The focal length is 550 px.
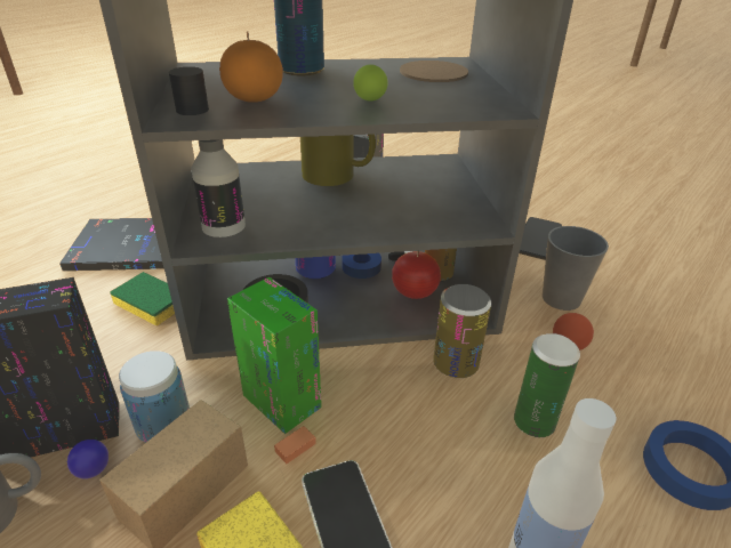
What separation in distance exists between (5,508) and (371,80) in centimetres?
62.2

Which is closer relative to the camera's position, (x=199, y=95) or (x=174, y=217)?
(x=199, y=95)

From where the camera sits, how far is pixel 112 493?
1.787 feet

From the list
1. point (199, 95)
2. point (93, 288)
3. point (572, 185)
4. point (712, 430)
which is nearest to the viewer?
point (199, 95)

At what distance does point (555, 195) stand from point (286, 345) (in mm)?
840

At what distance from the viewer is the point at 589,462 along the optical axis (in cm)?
43.9

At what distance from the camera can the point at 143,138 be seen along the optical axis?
0.596 meters

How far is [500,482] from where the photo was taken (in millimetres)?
637

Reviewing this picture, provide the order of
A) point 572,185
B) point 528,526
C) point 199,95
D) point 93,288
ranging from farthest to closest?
point 572,185 > point 93,288 > point 199,95 > point 528,526

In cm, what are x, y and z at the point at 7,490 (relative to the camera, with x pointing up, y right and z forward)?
(-23.1, -38.2, 58.4)

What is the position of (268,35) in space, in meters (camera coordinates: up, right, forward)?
(1.055, -0.427, 2.426)

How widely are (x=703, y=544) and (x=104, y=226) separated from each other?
105.1 centimetres

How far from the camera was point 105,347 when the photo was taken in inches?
31.78

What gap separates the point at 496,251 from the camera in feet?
2.673

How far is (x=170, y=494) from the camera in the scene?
0.546m

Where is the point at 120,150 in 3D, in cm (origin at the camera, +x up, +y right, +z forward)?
(31.4, -62.1, 139.0)

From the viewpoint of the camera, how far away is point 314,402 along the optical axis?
2.309 ft

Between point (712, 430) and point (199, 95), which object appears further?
point (712, 430)

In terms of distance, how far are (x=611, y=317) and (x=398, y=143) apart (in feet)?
2.542

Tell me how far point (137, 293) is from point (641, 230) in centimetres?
95.9

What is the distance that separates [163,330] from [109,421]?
0.660 ft

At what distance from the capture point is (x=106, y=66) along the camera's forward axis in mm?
1993

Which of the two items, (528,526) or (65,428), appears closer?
(528,526)
